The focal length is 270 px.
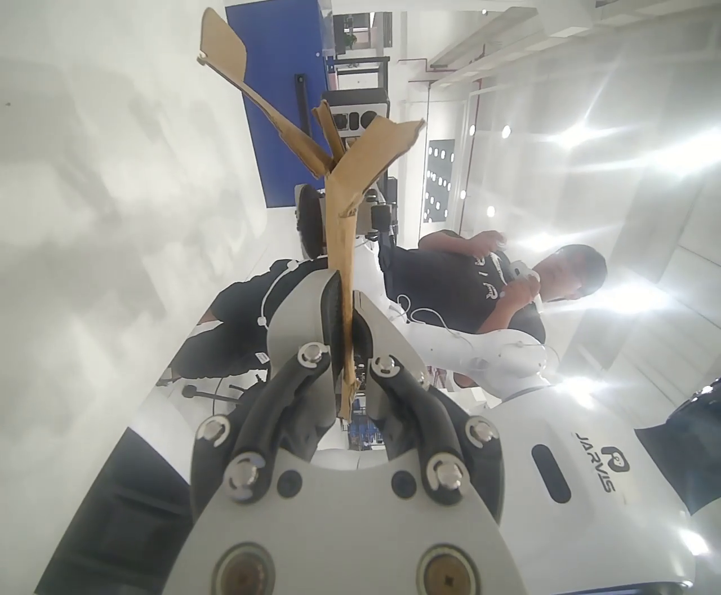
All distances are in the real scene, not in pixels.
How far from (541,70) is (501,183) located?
2.108 metres

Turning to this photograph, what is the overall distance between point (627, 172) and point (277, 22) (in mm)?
5573

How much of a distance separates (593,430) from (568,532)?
131 mm

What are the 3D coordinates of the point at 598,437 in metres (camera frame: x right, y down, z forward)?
(0.320, 0.181, 0.323)

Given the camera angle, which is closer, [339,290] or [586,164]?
[339,290]

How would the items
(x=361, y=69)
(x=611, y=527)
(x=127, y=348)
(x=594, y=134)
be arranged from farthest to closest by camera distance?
(x=594, y=134)
(x=361, y=69)
(x=611, y=527)
(x=127, y=348)

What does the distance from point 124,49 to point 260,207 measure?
352 millimetres

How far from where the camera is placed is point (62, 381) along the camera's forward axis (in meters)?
0.164

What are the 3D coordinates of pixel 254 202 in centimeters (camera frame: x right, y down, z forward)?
(-19.0, -18.9, 53.2)

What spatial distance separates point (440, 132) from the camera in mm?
6429

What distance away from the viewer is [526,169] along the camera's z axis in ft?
17.053

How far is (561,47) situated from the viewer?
166.55 inches

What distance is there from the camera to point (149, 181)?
0.840 feet

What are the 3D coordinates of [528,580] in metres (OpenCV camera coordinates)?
(0.205, 0.326, 0.276)

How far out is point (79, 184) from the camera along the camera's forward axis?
183mm

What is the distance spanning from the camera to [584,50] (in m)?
3.910

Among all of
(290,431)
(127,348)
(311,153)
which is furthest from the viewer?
(127,348)

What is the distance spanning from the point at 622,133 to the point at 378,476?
603.5 cm

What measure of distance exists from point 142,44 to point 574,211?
6040 millimetres

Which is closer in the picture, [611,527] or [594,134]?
[611,527]

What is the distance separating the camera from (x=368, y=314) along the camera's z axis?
11.9 centimetres

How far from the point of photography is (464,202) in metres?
6.774

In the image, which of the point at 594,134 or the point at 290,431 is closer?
the point at 290,431
